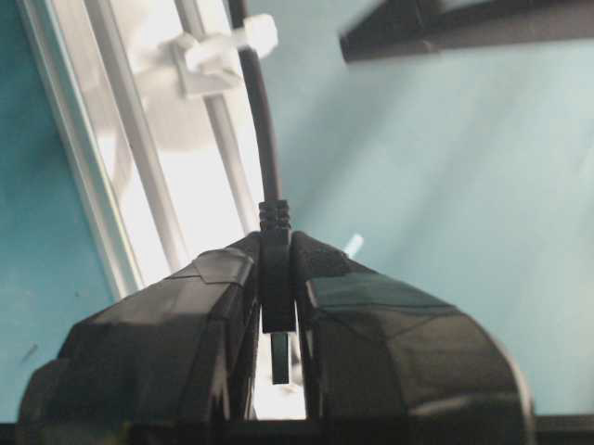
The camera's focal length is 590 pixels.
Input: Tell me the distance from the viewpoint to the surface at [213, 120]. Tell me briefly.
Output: It's roughly 19.9cm from the lens.
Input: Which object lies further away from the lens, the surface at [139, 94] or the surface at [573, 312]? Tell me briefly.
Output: The surface at [573, 312] lies farther out.
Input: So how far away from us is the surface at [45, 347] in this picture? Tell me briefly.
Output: 19.0cm from the camera.
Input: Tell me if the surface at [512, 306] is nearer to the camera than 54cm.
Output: yes
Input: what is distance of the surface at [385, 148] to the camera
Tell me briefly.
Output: Close to 28.4cm.
